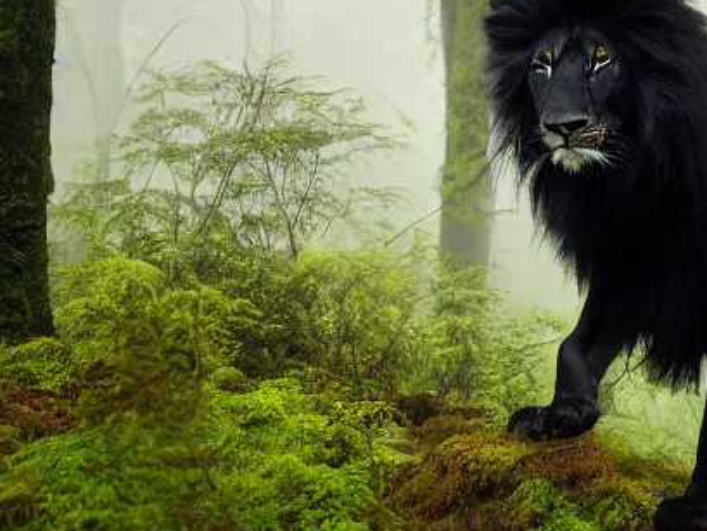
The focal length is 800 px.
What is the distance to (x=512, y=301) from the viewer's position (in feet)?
64.6

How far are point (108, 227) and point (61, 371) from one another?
1.84m

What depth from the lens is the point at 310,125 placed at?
16.9 ft

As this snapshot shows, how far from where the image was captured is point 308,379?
3.41 metres

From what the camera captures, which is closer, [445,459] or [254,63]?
[445,459]

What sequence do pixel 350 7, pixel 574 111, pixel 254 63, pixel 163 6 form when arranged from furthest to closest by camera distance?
pixel 350 7 > pixel 163 6 > pixel 254 63 > pixel 574 111

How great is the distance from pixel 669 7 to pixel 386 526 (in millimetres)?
1919

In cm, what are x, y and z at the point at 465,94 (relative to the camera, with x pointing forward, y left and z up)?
(716, -102, 155)

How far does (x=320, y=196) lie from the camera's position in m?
5.48

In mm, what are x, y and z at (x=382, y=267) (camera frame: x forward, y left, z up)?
(4325, -163, -9)

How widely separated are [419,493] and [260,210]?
3.07 metres

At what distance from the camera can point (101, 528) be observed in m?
1.47

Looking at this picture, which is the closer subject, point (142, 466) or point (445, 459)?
point (142, 466)

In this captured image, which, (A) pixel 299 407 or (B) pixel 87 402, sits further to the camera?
(A) pixel 299 407

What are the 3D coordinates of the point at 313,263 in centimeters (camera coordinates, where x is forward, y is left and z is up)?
(395, 19, 1)

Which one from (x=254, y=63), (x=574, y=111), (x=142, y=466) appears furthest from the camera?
(x=254, y=63)

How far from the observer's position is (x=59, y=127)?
134 ft

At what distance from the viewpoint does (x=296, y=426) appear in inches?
99.9

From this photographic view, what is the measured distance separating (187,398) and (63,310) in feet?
6.10

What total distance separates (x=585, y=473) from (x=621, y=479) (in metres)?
0.15

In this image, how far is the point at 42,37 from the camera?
3463mm

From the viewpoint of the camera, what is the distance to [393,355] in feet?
12.9

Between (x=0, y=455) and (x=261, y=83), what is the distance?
3.64 meters
